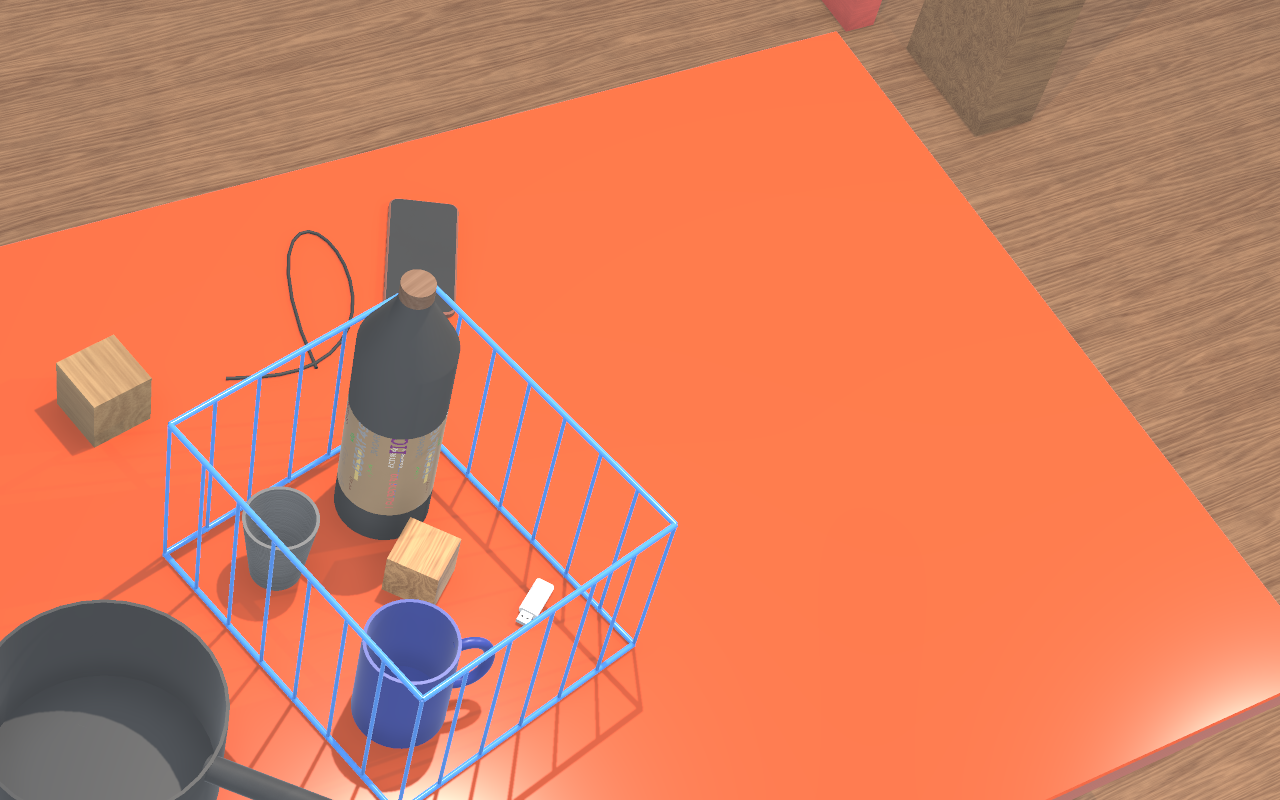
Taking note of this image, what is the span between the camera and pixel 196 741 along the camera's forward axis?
1.89 m

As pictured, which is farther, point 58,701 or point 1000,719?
point 1000,719

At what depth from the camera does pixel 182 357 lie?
2.14m

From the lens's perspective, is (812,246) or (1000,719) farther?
(812,246)

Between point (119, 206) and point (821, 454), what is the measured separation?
1482 millimetres

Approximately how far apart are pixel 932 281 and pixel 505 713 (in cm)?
71.6

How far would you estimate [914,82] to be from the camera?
379.5 centimetres

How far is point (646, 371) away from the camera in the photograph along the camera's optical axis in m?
2.23

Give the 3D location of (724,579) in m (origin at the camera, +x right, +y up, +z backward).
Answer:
(0.079, -0.167, -2.100)

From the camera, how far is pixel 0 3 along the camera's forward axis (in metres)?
3.51

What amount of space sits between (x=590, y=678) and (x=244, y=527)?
0.33 metres

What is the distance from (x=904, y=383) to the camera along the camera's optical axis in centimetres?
228.8

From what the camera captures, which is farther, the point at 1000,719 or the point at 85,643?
the point at 1000,719

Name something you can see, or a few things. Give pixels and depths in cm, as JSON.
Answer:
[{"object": "mug", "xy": [420, 658], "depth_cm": 196.0}]

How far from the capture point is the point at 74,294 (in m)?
2.16

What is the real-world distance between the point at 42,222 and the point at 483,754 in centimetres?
161.4

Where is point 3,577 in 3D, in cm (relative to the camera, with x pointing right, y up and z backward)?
(-55.3, -15.4, -195.8)

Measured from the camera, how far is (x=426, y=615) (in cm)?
190.7
